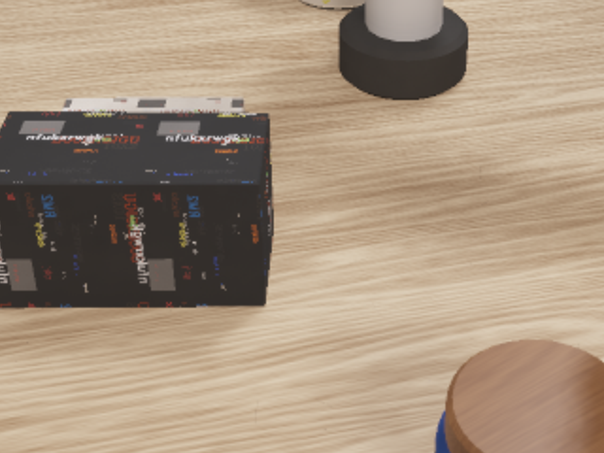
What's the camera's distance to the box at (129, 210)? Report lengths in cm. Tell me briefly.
52.9 cm, roughly.

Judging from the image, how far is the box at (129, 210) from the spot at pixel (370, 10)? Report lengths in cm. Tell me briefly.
24.6 cm

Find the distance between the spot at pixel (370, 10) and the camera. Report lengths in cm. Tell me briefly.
Somewhere near 70.3 cm.

